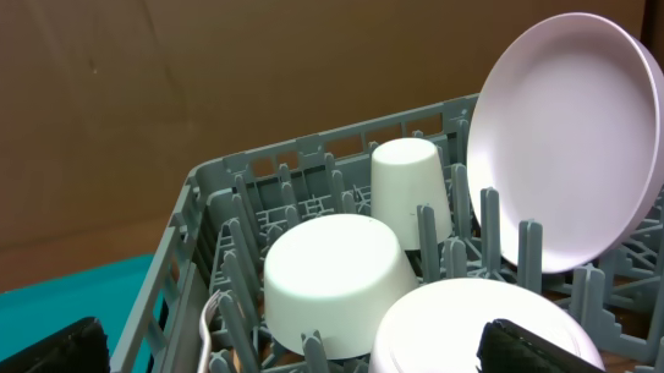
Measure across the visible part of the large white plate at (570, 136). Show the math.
True size ~ 14.7 cm
Edges: (544, 232), (606, 19)
Size in pixels = sqrt((606 - 544)**2 + (232 - 19)**2) = 222 px
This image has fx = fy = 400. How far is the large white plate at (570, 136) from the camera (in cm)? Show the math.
Distance from the camera = focal length * true size / size in pixels = 400 * 14.7 / 222 = 26.5 cm
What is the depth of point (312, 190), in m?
0.52
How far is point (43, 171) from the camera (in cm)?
62.0
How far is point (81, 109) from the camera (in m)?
0.58
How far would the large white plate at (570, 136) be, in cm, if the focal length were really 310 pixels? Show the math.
Distance from the camera = focal length * true size / size in pixels = 310 * 14.7 / 222 = 20.5 cm
